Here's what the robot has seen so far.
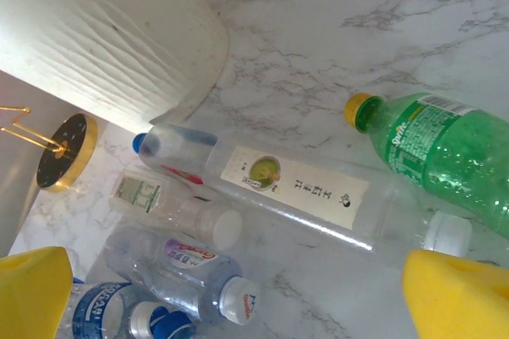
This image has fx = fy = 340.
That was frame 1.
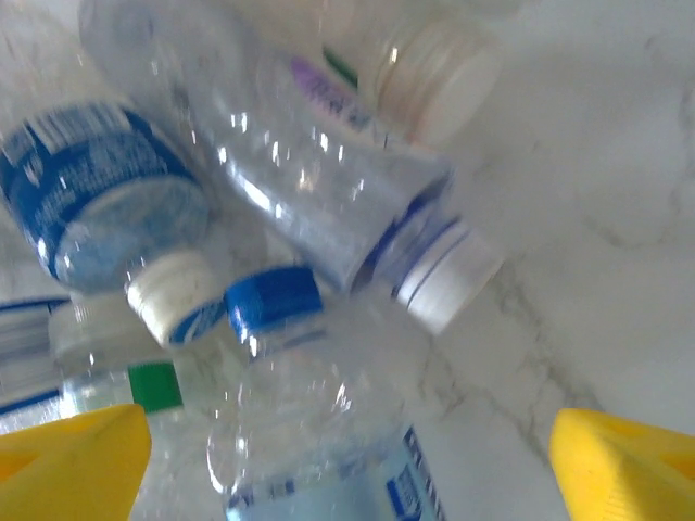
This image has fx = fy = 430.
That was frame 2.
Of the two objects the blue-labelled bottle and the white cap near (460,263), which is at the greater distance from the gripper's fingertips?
The blue-labelled bottle.
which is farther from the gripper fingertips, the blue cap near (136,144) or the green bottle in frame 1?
The blue cap.
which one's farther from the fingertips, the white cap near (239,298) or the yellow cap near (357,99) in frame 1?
The yellow cap.
